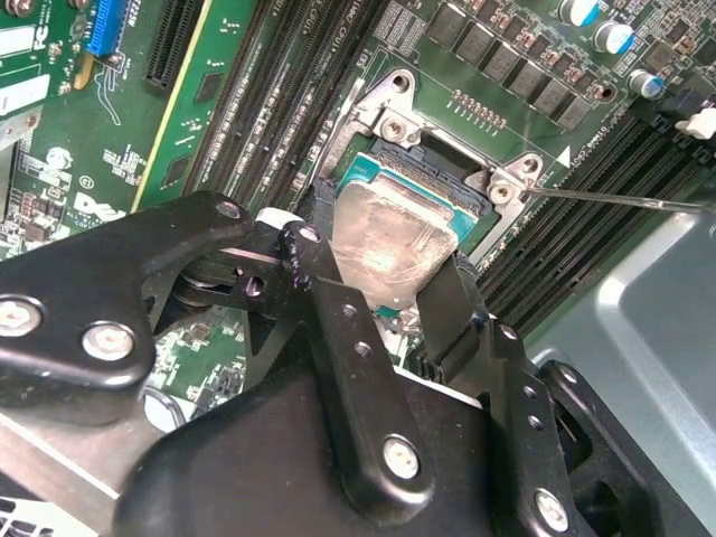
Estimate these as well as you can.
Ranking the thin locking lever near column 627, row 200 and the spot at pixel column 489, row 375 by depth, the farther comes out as the thin locking lever near column 627, row 200.
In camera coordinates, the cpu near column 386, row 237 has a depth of 141 mm.
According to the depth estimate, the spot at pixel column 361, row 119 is 150 mm from the camera.
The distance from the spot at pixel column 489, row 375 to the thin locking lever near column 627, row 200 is 105 mm.
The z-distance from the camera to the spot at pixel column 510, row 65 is 139 mm.
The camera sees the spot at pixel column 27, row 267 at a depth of 63 mm.
